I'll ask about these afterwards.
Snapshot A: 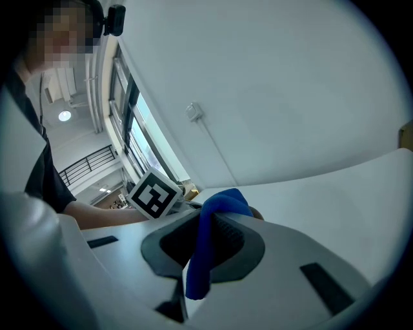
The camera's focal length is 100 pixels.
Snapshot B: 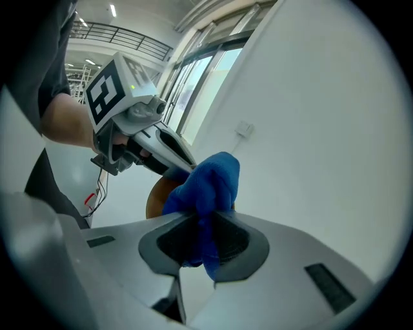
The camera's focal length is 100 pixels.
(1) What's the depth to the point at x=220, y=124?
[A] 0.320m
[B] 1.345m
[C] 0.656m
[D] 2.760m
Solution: C
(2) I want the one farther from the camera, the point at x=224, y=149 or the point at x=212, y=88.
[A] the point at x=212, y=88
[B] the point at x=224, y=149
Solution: A
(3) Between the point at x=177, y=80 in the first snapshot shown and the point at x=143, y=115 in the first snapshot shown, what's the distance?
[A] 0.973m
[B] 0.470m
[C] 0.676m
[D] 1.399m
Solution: D
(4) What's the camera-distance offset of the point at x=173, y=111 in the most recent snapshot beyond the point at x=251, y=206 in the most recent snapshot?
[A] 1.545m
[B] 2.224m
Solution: A
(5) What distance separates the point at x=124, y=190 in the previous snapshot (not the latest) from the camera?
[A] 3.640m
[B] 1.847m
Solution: A
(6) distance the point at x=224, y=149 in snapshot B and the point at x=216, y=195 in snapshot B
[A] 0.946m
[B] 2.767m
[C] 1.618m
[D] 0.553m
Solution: D
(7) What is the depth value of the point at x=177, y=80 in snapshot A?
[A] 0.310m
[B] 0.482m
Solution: B
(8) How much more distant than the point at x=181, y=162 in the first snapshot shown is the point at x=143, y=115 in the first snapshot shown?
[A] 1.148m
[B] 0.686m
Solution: B
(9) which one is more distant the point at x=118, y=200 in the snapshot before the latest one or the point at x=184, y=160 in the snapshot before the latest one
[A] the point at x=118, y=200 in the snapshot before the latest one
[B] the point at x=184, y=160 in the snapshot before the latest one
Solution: A
